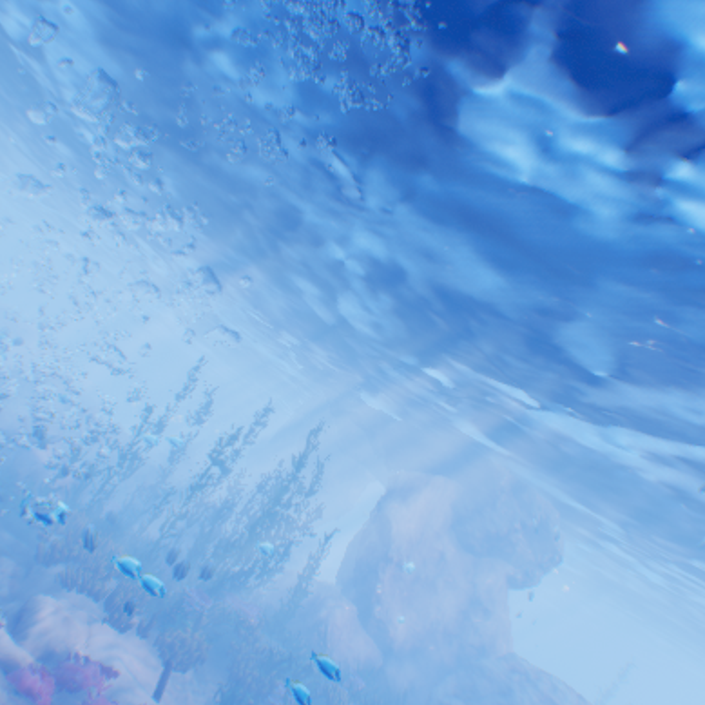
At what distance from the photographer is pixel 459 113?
32.3 feet

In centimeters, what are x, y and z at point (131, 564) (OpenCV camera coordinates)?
(-390, 374, 985)

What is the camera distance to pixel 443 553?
2718 centimetres

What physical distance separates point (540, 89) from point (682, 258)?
3.70 metres

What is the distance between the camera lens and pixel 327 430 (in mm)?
41046

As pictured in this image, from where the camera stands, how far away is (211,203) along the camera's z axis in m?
20.7

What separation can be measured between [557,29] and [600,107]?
124 centimetres

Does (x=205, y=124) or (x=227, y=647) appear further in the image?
(x=227, y=647)

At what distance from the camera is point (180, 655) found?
15.9 metres

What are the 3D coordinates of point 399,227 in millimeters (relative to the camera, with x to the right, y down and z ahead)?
(1112, -2991, 14317)

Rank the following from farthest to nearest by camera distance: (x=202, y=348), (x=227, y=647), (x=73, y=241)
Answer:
(x=202, y=348), (x=73, y=241), (x=227, y=647)

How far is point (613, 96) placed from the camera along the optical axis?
314 inches

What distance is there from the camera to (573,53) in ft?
25.5

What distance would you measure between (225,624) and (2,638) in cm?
948

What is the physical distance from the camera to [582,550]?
36601mm

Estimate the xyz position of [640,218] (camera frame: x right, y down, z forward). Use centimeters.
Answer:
(457, -210, 955)

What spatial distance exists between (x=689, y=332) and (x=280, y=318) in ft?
68.7

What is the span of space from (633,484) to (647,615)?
102 ft

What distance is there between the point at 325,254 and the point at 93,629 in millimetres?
12511

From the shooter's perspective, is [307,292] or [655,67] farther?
[307,292]

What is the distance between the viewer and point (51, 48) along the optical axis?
17.0 metres

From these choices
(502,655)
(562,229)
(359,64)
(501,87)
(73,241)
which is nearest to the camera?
(501,87)

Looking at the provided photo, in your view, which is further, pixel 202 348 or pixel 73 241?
pixel 202 348
